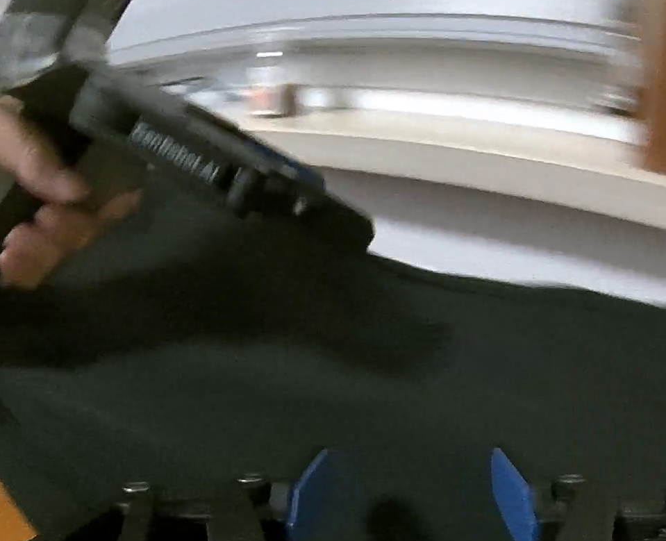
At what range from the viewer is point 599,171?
31.3 centimetres

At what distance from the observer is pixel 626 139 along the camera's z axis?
40.2cm

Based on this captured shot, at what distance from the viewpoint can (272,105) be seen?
47.8 centimetres

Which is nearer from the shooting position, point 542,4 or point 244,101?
point 542,4

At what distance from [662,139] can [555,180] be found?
0.272 ft

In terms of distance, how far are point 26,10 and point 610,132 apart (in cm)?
43.9

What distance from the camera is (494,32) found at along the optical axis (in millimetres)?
415

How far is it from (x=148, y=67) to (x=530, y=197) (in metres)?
0.56

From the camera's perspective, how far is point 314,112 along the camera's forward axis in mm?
501

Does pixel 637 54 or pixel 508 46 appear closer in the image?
pixel 637 54

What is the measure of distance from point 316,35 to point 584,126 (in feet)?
0.88

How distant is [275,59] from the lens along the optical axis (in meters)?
0.48

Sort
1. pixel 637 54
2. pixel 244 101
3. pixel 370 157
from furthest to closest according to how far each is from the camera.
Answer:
pixel 244 101, pixel 370 157, pixel 637 54

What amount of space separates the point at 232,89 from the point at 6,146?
45.0 cm

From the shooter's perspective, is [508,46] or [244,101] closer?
[508,46]

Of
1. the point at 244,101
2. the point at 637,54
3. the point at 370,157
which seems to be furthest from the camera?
the point at 244,101

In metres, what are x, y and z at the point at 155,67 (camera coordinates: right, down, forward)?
(-0.249, -0.281, 0.660)

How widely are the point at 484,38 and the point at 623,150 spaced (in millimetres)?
156

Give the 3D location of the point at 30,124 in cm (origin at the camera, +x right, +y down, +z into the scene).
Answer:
(-12.3, -6.1, 18.2)

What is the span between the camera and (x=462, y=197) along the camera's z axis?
16.57 inches

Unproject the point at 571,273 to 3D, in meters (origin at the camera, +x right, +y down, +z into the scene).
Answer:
(0.186, 0.000, 0.386)

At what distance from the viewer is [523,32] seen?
1.316 ft

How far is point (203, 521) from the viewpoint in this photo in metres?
0.08
